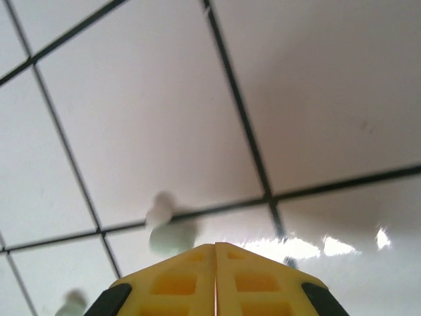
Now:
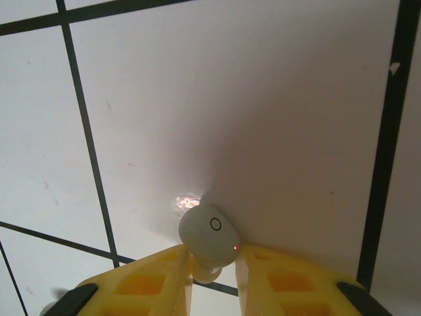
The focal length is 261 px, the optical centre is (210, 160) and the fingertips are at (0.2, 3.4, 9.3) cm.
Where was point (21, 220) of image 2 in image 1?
[28, 237]
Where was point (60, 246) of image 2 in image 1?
[61, 245]
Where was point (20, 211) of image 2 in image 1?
[26, 228]
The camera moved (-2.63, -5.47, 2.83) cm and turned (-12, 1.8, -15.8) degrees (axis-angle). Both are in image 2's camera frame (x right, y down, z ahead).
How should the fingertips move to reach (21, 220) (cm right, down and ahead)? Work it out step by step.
Match in image 1: (28, 237)
Lens distortion: small
With the camera's turn undone = (28, 237) rotated by (12, -1.8, 15.8) degrees = (12, 129)
Disparity in y = 129 - 220 = -91 px
Pixels from centre = 129 - 160 = -31 px
Depth = (focal length · move down - pixels from centre · move ahead) / disparity = (261 · (-5.47) - (-31) · 2.83) / (-91) = (-1427.67 - (-87.73)) / (-91) = -1339.94 / (-91) = 14.7 cm
Right of the camera ≈ -10.8 cm
Down from the camera ≈ 3.4 cm
Offset = (right, down, depth) - fingertips = (-10.8, 3.4, 14.7) - (0.2, 3.4, 9.3) = (-11.0, 0.0, 5.4) cm
Between the fingers? no
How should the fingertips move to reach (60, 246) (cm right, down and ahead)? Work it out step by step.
Match in image 1: (61, 245)
Lens distortion: small
With the camera's turn undone = (61, 245) rotated by (12, -1.8, 15.8) degrees = (44, 146)
Disparity in y = 146 - 246 = -100 px
Pixels from centre = 146 - 160 = -14 px
Depth = (focal length · move down - pixels from centre · move ahead) / disparity = (261 · (-5.47) - (-14) · 2.83) / (-100) = (-1427.67 - (-39.62)) / (-100) = -1388.05 / (-100) = 13.9 cm
Right of the camera = (x - centre x) · depth / focal length = (60 - 210) · 13.9 / 261 = -8.0 cm
Down from the camera = (y - centre y) · depth / focal length = (246 - 160) · 13.9 / 261 = 4.6 cm
Offset = (right, down, depth) - fingertips = (-8.0, 4.6, 13.9) - (0.2, 3.4, 9.3) = (-8.2, 1.2, 4.6) cm
Between the fingers? no
